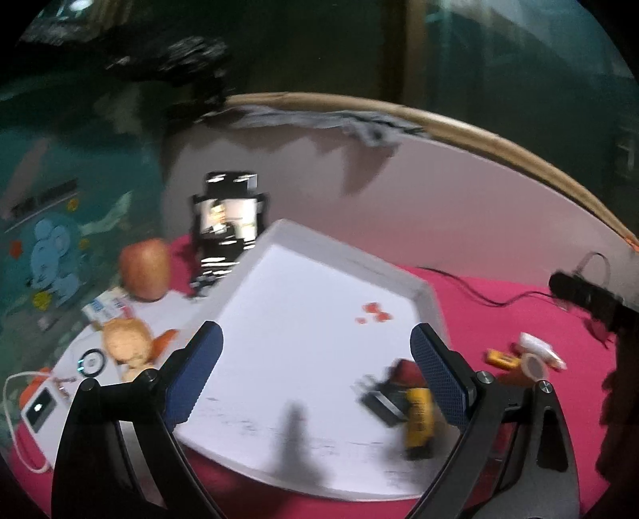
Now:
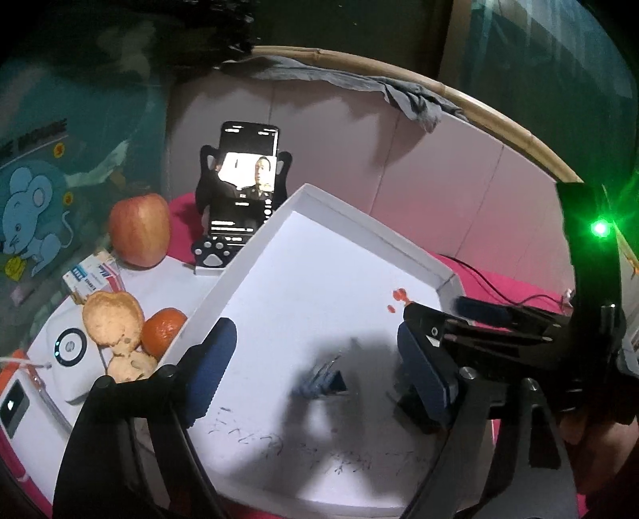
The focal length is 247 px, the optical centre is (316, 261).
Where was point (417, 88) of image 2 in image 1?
[377, 115]
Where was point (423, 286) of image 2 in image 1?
[397, 298]
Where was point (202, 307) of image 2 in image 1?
[193, 322]
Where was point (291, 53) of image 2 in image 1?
[261, 100]
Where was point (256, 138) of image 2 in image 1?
[234, 185]
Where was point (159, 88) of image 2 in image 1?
[151, 143]
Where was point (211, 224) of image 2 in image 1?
[204, 261]
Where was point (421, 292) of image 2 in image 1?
[394, 304]
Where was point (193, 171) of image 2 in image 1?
[186, 216]
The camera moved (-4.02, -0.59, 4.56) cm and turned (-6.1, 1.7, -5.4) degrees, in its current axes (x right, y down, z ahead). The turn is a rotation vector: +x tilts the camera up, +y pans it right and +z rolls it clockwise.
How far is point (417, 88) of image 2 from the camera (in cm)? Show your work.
In image 1: (377, 115)
Lens distortion: too large to triangulate
Depth ≈ 28.5 cm
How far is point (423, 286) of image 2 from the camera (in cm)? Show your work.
In image 1: (397, 298)
Lens distortion: too large to triangulate
Depth ≈ 32.8 cm
